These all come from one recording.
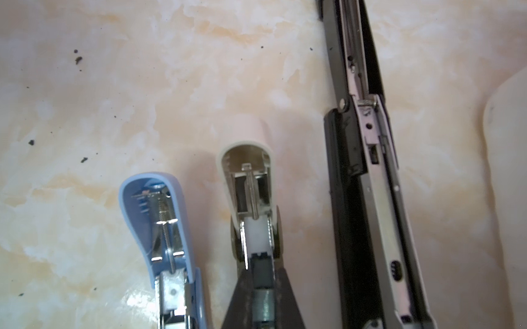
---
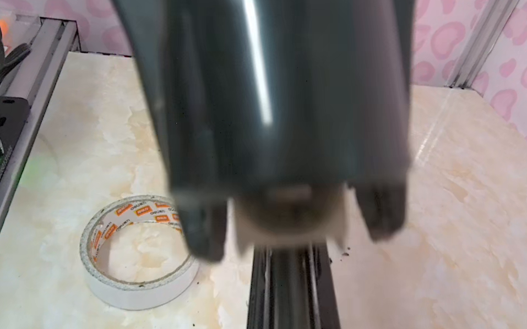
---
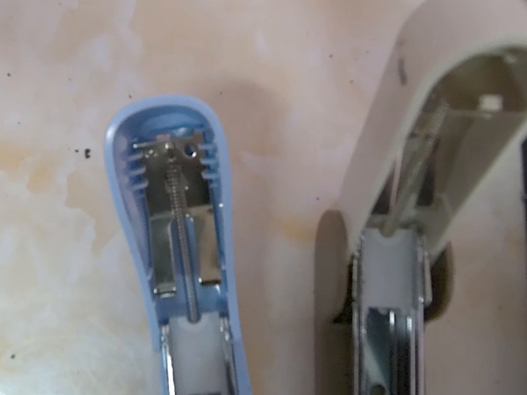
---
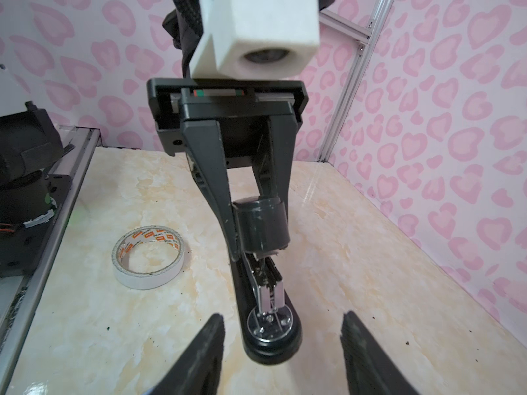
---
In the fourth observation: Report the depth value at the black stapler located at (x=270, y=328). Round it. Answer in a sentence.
From the lens, the black stapler located at (x=270, y=328) is about 5in away.
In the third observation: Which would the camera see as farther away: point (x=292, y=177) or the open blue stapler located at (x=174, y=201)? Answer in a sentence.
Of point (x=292, y=177) and the open blue stapler located at (x=174, y=201), the more distant from the viewpoint is point (x=292, y=177).
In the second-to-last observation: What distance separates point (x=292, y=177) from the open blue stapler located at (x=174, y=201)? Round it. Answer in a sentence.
The real-world distance between point (x=292, y=177) and the open blue stapler located at (x=174, y=201) is approximately 2in.
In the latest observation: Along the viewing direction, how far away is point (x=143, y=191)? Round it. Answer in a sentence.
Point (x=143, y=191) sits 18in from the camera.
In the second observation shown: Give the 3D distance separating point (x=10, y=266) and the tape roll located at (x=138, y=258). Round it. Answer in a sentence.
A string stretched from point (x=10, y=266) to the tape roll located at (x=138, y=258) would measure 4in.
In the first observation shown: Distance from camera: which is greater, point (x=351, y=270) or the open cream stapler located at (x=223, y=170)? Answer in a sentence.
Given point (x=351, y=270) and the open cream stapler located at (x=223, y=170), the farther one from the lens is point (x=351, y=270).
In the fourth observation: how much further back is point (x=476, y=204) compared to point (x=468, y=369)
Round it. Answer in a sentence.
The camera's distance to point (x=476, y=204) is greater than its distance to point (x=468, y=369) by 6in.
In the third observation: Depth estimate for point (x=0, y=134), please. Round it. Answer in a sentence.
The camera depth at point (x=0, y=134) is 5in.
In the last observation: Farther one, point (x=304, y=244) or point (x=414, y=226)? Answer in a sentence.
Of the pair point (x=304, y=244) and point (x=414, y=226), the one farther out is point (x=414, y=226).
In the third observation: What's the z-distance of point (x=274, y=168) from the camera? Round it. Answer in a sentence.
Point (x=274, y=168) appears at a camera distance of 5in.
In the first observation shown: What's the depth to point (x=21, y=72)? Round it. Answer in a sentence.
The camera is separated from point (x=21, y=72) by 6in.
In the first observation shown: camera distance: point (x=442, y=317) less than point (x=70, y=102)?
yes
